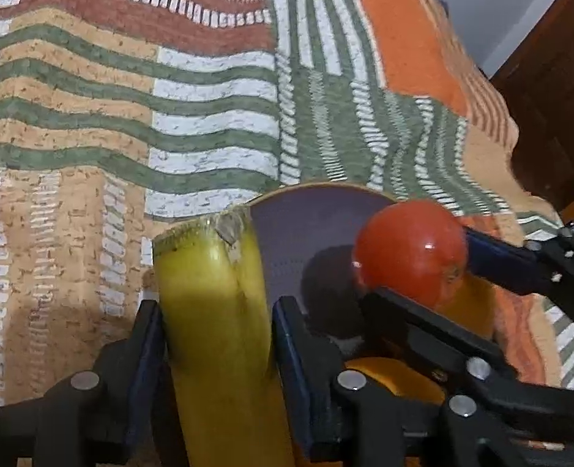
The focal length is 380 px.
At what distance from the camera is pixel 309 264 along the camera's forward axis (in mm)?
170

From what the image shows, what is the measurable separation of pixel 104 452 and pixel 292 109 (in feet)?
0.695

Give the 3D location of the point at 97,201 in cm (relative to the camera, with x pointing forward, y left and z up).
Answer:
(13.6, 7.5, 1.2)

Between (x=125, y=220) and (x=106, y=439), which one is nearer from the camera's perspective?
(x=106, y=439)

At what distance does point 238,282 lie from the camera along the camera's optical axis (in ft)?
0.338

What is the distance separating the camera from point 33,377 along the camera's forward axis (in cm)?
10.9

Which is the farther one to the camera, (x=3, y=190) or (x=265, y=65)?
(x=265, y=65)

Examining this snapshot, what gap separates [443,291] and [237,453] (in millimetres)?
85

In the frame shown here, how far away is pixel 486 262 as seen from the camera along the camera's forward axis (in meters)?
0.141

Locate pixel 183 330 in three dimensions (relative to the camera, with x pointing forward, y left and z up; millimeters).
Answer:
(104, 30, -29)

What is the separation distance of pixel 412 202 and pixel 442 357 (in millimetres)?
58

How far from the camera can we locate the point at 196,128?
0.625 feet

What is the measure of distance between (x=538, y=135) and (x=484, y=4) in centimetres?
71.4

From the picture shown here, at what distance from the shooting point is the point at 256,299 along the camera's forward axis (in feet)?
0.347

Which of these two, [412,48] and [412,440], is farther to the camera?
[412,48]

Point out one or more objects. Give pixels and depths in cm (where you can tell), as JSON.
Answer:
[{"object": "dark plate", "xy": [318, 217], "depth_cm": 17.9}, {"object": "orange", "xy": [391, 382]}, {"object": "banana", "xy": [226, 370], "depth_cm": 10.1}, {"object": "tomato", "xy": [410, 251], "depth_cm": 12.2}]

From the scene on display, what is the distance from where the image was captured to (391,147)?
0.253 m

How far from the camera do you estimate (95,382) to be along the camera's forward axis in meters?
0.071
